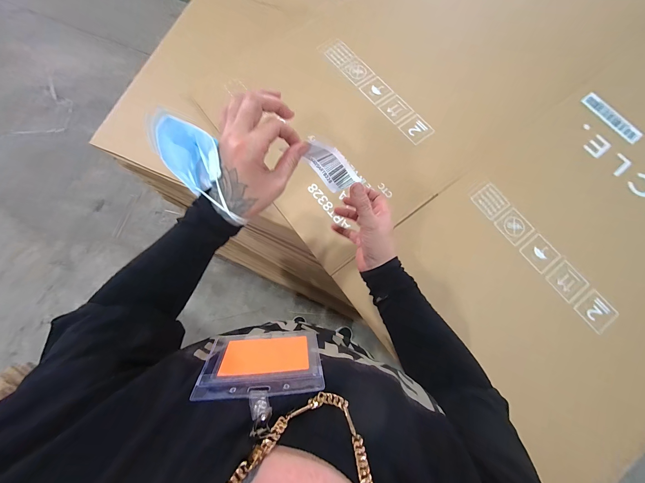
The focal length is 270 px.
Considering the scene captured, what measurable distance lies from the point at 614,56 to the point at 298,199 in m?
0.875

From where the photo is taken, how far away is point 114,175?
170.2cm

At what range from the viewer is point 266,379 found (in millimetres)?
223

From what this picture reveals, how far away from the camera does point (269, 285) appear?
148.1cm

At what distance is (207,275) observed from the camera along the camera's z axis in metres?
1.346

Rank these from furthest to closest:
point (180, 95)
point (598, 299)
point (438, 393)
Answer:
1. point (180, 95)
2. point (598, 299)
3. point (438, 393)

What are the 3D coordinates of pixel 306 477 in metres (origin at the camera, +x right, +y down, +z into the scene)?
(-0.010, 0.155, 0.178)

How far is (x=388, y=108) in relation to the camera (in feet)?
2.152

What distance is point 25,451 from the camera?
0.485 ft

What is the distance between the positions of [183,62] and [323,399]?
99.1 cm

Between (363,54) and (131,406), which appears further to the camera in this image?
(363,54)

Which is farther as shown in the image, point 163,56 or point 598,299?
point 163,56

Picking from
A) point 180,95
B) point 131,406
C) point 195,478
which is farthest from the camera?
point 180,95

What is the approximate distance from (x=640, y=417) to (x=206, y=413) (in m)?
0.738

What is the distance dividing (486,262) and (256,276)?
1169 mm

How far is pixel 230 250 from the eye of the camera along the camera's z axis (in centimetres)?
135.7

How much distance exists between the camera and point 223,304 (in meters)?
1.535

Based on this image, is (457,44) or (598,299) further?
(457,44)

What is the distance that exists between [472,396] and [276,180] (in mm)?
344

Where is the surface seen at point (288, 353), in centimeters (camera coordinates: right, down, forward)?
(-3.3, 10.6, 25.6)

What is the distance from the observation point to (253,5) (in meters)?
0.773

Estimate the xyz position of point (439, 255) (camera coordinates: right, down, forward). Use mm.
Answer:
(252, 30, 584)

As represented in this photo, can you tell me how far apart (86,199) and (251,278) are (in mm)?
1195
